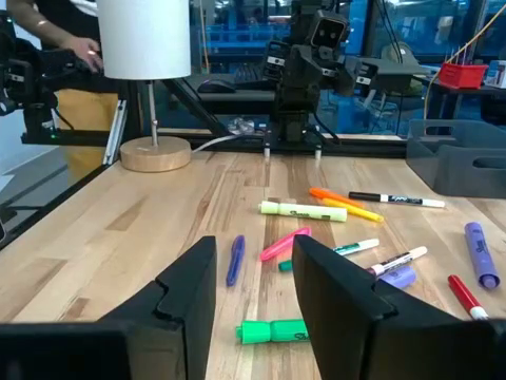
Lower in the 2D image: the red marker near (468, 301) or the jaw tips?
In the 2D image, the red marker near (468, 301) appears lower than the jaw tips.

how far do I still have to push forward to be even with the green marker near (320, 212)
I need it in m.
It's 0.335 metres.

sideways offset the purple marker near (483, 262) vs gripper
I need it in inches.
Probably 10.5 inches to the right.

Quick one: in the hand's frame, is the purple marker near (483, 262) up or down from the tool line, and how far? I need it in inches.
It's 5.7 inches down.

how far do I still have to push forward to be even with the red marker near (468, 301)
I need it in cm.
About 16.6 centimetres.

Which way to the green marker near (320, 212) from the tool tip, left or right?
It's right for the green marker near (320, 212).

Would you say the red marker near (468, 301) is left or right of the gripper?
The answer is right.

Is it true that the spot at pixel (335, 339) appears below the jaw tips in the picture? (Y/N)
Y.

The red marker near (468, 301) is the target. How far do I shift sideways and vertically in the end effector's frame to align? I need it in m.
The sideways and vertical offset from the gripper's axis to the red marker near (468, 301) is 0.217 metres to the right and 0.154 metres down.

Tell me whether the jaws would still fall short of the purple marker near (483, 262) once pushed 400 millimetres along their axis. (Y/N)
N

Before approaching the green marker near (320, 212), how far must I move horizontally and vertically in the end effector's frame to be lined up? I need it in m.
Go 0.120 metres to the right and 0.139 metres down.

